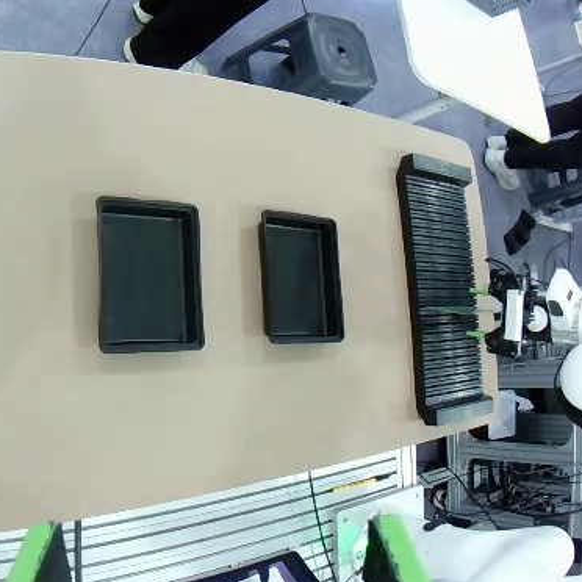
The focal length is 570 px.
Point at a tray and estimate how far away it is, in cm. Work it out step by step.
Pixel: (147, 240)
Opposite edges: (101, 275), (200, 274)
Apparent span = sqrt((200 - 101)**2 + (275 - 274)**2) = 99 px
Physical span ~ 12.8 cm
Depth = focal length * physical span / apparent span = 570 * 12.8 / 99 = 73.7 cm
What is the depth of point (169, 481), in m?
0.72
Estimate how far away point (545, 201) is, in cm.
269.1
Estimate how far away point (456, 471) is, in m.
2.17
